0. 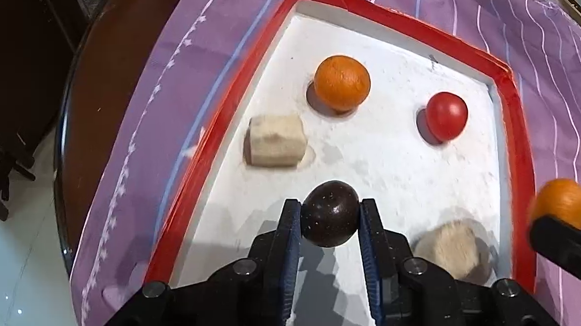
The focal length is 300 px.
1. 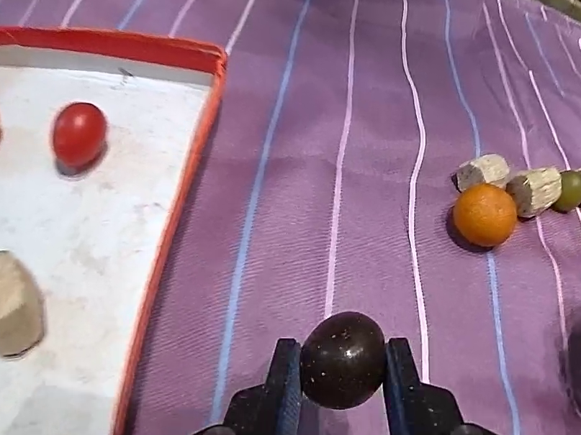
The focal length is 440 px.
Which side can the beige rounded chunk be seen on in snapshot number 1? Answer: left
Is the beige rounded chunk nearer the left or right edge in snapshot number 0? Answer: right
